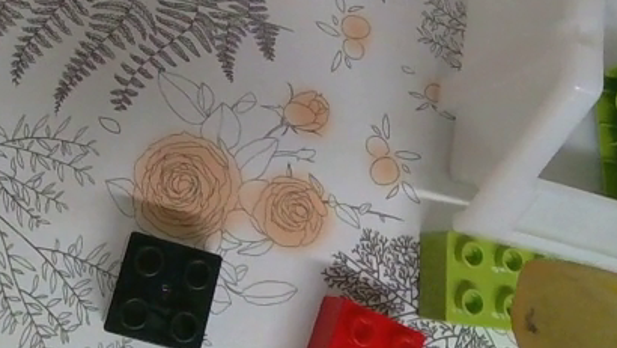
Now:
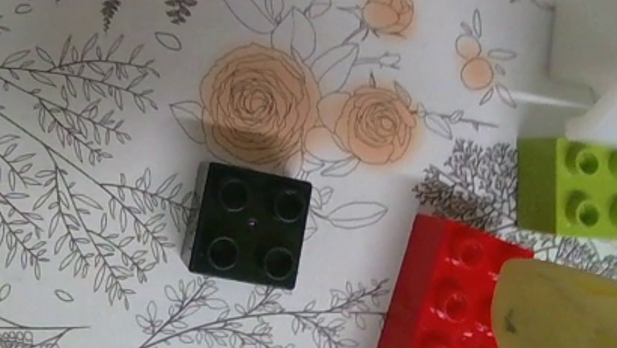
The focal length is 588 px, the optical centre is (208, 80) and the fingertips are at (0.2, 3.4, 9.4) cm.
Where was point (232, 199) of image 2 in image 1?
[147, 265]
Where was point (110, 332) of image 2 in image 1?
out of view
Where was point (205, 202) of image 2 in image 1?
[124, 266]
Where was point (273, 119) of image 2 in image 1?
[197, 200]
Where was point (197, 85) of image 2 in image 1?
[132, 165]
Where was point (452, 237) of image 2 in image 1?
[347, 314]
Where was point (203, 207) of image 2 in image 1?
[122, 271]
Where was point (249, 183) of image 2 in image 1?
[163, 250]
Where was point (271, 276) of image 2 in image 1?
[177, 338]
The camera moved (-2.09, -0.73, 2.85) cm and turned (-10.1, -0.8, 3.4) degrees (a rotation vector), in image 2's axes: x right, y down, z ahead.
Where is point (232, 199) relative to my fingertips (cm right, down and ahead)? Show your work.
In image 1: (147, 265)
Lens distortion: small
Corrected for the turn = (147, 265) rotated by (10.1, 0.8, -3.4) degrees = (165, 159)
Shift in x = 165 - 232 = -67 px
Pixels from centre = 165 - 208 = -43 px
Depth = (focal length * move right - pixels from centre * move ahead) / shift = (588 * (-2.09) - (-43) * 2.85) / (-67) = (-1228.92 - (-122.55)) / (-67) = -1106.37 / (-67) = 16.5 cm
Right of the camera = (x - centre x) * depth / focal length = (232 - 208) * 16.5 / 588 = 0.7 cm
Down from the camera = (y - centre y) * depth / focal length = (199 - 80) * 16.5 / 588 = 3.3 cm
Offset = (right, down, depth) - fingertips = (0.7, 3.3, 16.5) - (0.2, 3.4, 9.4) = (0.5, -0.1, 7.1) cm
Between the fingers? no
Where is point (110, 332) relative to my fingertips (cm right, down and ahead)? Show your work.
In image 1: out of view, so can't triangulate
Depth ~ 17.7 cm
Right of the camera = (x - centre x) * depth / focal length = (110 - 208) * 17.7 / 588 = -2.9 cm
Down from the camera = (y - centre y) * depth / focal length = (332 - 80) * 17.7 / 588 = 7.6 cm
Offset = (right, down, depth) - fingertips = (-2.9, 7.6, 17.7) - (0.2, 3.4, 9.4) = (-3.1, 4.2, 8.3) cm
Between the fingers? no
